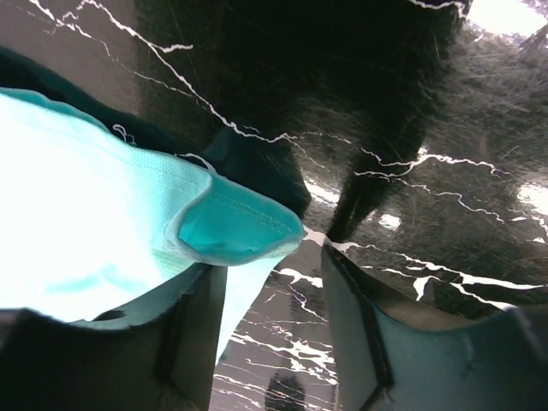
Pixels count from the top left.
The range from the camera to the cloth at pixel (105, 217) is 15.3 centimetres.
I need to move sideways to line up with the cloth, and the move is 7.7 centimetres left.
